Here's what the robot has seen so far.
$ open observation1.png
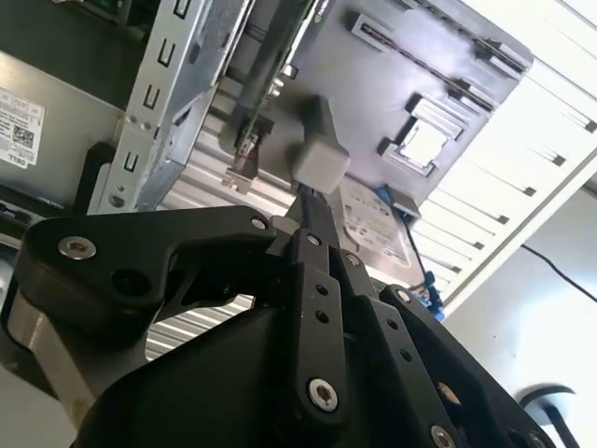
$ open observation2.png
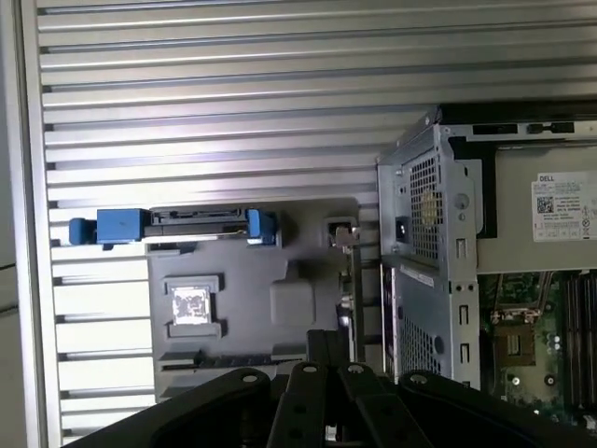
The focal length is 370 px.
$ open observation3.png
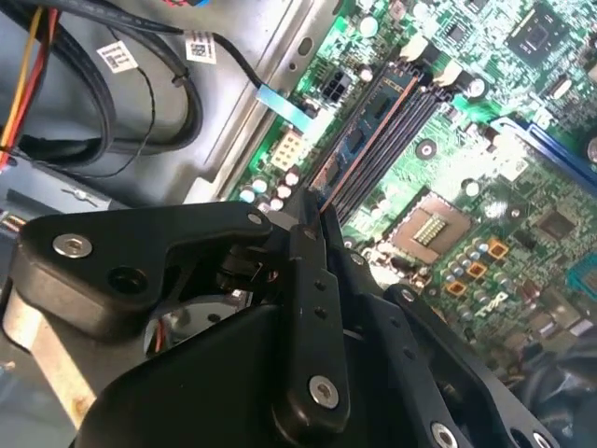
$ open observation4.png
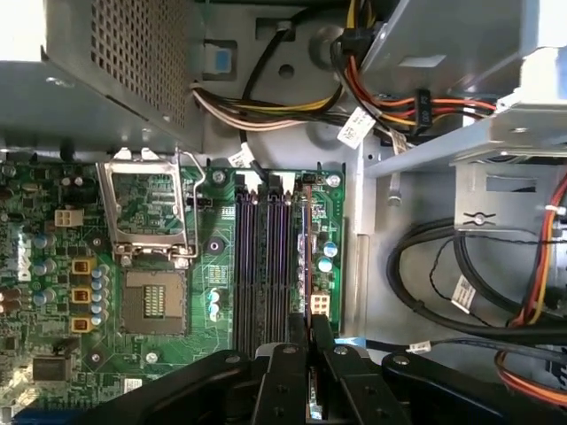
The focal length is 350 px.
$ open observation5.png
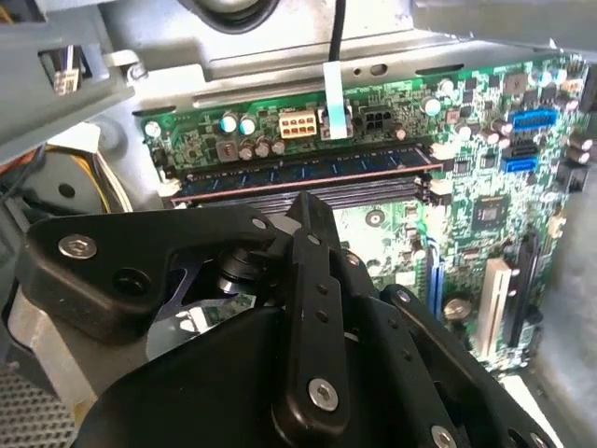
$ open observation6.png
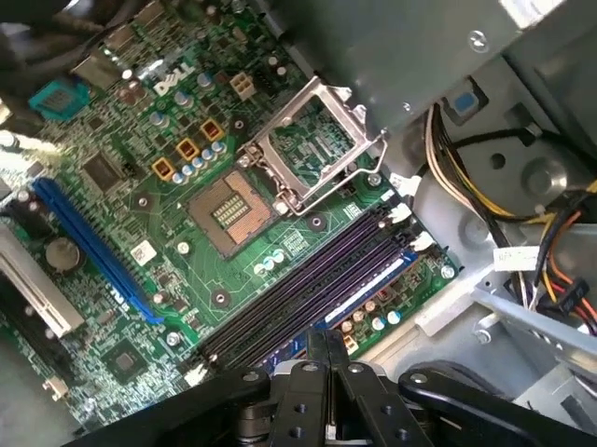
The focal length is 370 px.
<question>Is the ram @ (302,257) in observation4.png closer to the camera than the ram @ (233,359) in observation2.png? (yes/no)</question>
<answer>Yes.</answer>
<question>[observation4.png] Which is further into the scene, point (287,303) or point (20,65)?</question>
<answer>Point (287,303).</answer>
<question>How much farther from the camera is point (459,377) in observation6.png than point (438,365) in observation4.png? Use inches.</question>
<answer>5.1in.</answer>
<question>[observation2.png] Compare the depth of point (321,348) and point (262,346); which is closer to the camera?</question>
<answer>Point (321,348).</answer>
